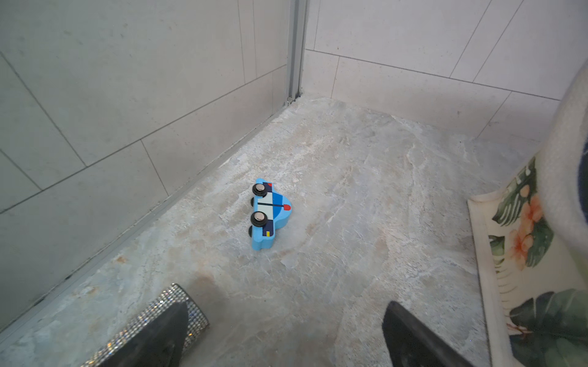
> To grasp the small toy car seen at <272, 208>, what opening width is needed? Answer in cm.
3.8 cm
> The small toy car seen at <272, 208> length? Answer in cm.
6.8 cm
